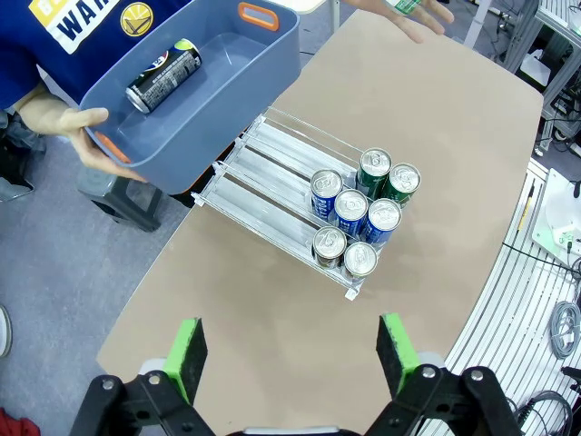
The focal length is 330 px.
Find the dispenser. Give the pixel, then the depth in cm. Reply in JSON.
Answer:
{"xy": [273, 177], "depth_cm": 66.8}

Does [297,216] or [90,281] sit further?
[90,281]

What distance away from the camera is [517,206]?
28.97 inches

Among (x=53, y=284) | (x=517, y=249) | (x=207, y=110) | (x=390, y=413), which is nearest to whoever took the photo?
(x=390, y=413)

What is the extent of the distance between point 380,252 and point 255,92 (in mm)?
380

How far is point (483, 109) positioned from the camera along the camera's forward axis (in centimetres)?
67.6

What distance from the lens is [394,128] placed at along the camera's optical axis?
68.0 cm

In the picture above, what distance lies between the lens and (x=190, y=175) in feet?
1.313

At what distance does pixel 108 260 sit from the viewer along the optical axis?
160.3 cm

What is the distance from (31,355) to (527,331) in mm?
2444

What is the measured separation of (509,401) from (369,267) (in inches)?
22.37

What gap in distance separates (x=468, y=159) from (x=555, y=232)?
35.7 centimetres

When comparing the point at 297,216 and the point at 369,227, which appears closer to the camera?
the point at 369,227

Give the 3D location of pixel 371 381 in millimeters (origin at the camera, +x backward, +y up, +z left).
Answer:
(-545, -299, -148)

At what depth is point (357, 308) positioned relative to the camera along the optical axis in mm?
586

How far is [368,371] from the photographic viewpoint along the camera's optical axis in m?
0.550

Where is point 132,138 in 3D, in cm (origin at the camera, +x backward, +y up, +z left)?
(-43.7, 12.1, 23.8)

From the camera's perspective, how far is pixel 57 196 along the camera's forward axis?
1755 mm
